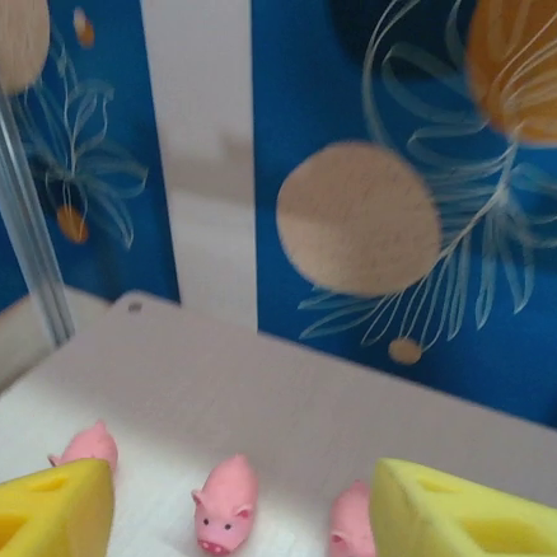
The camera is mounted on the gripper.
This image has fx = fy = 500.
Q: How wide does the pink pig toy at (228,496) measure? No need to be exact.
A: A gripper closing on the pink pig toy at (228,496) needs an opening of about 3 cm.
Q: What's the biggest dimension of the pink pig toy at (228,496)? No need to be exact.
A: At full length, the pink pig toy at (228,496) measures close to 5 cm.
